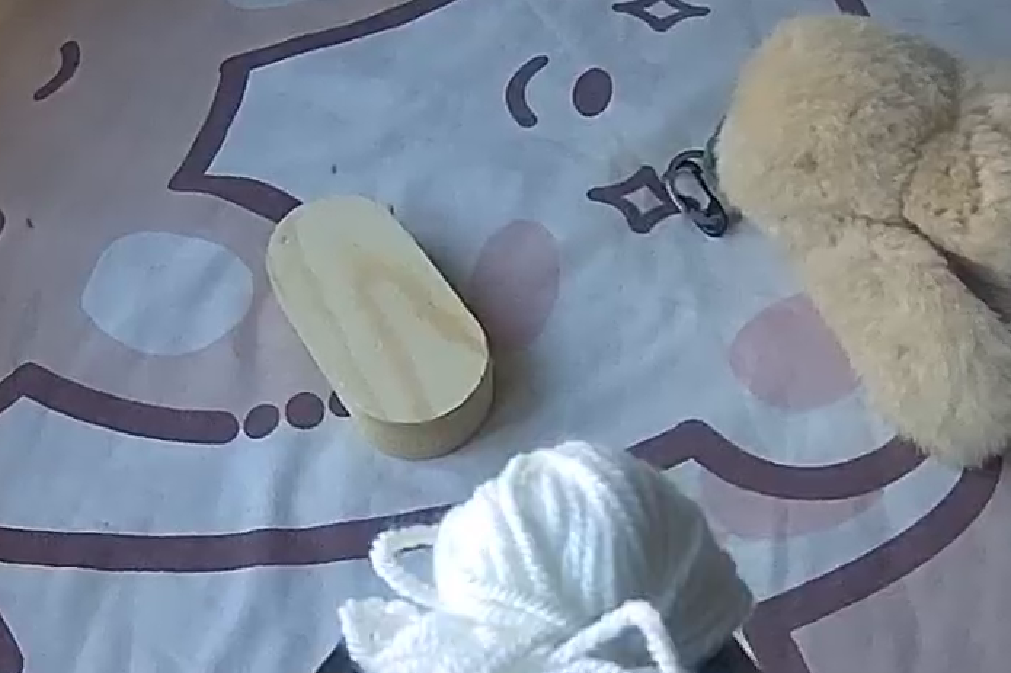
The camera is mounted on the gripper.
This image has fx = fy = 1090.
1. Seen from the reverse side of a transparent slide of this photo, which side of the plush toy is the oval wooden block at pixel (384,326) on: left or right? Format: JSON
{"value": "right"}
2. If some code reports x(the oval wooden block at pixel (384,326)) < x(the plush toy) for this photo, which way across the image, left or right, does its x-axis run? Format: JSON
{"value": "right"}
